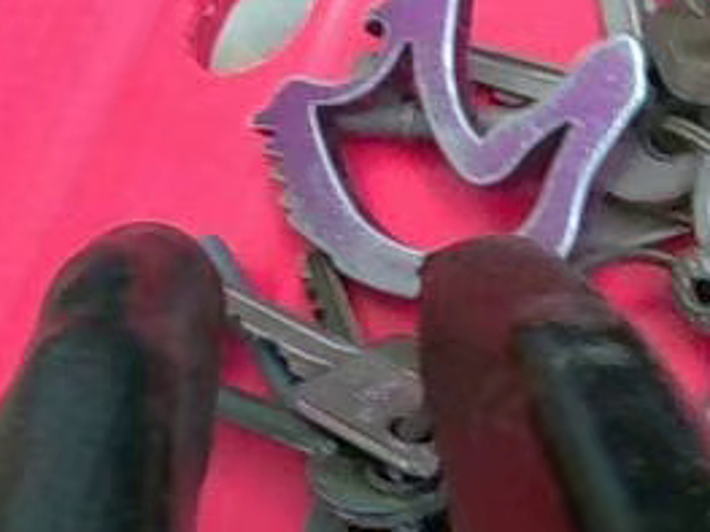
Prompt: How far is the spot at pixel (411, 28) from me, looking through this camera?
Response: 0.145 m

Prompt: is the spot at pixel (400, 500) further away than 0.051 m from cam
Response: Yes

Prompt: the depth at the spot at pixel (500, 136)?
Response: 0.131 m

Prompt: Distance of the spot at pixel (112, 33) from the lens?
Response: 0.202 m

